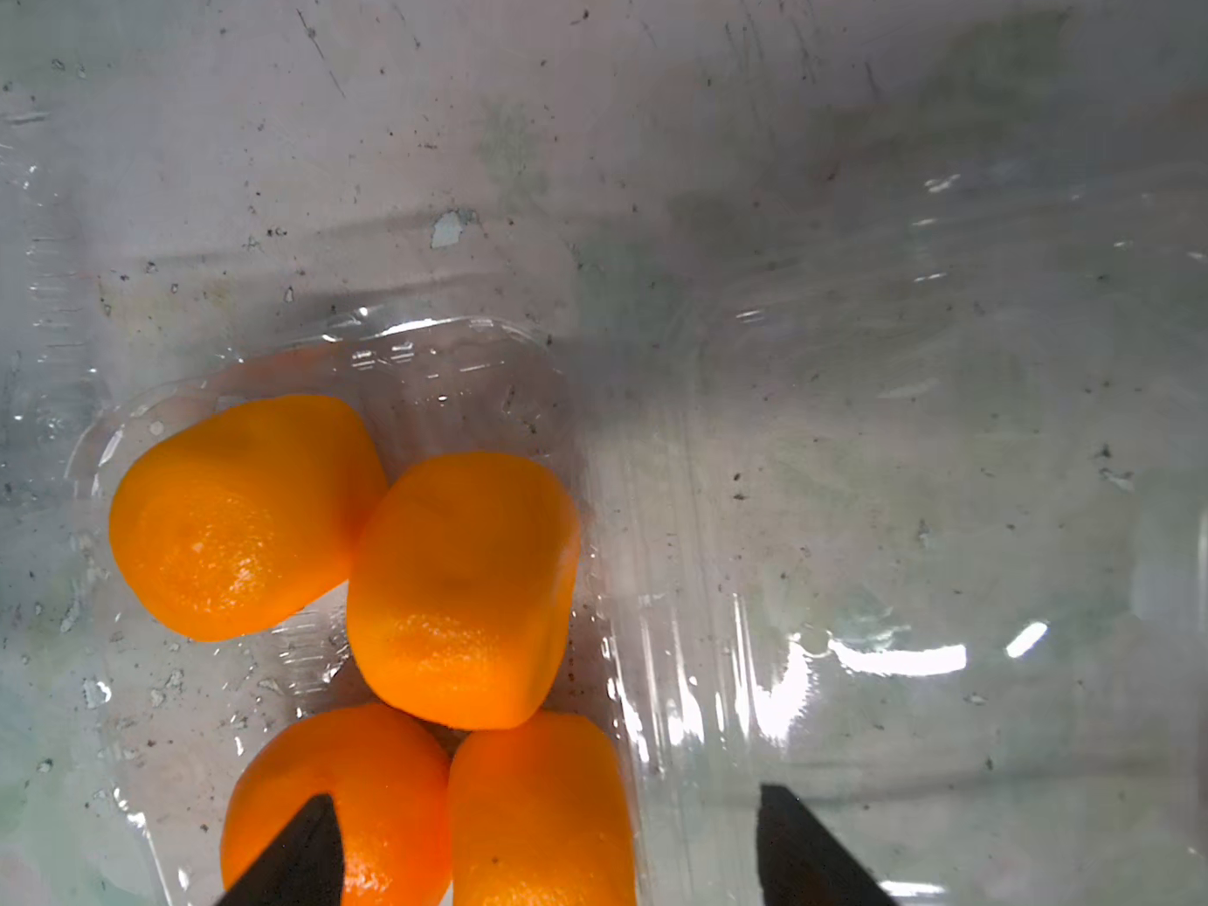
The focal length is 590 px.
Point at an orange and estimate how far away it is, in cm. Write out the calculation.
Location: (238, 516)
Opposite edges: (203, 421), (298, 610)
Size in the image = sqrt((298 - 203)**2 + (610 - 421)**2) = 212 px
Actual size ~ 5.3 cm
Depth = focal length * actual size / size in the image = 590 * 5.3 / 212 = 14.8 cm
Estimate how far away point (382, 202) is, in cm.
20.4
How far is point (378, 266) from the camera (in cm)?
20.8
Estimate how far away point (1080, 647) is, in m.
0.194
